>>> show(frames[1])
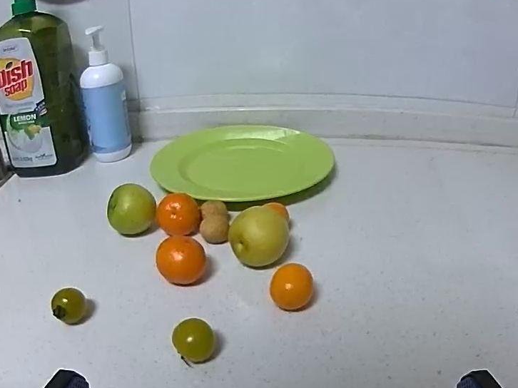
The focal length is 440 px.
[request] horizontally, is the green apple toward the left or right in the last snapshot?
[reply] left
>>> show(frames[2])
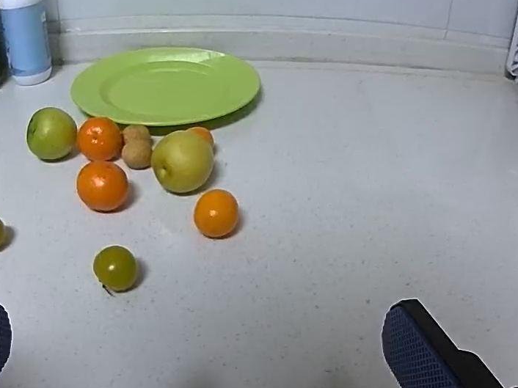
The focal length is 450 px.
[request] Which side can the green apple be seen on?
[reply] left
